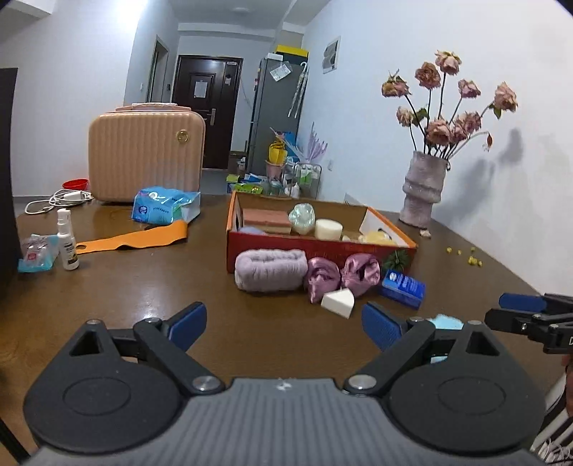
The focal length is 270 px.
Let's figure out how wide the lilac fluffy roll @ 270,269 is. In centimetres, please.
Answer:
5.9 cm
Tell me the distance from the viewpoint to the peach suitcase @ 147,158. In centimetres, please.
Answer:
55.1 cm
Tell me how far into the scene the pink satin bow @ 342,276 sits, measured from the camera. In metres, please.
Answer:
0.388 m
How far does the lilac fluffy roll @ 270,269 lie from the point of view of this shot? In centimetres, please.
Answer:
34.6 cm
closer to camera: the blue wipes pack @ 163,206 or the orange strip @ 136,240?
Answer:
the orange strip
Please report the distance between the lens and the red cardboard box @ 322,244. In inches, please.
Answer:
15.6 in
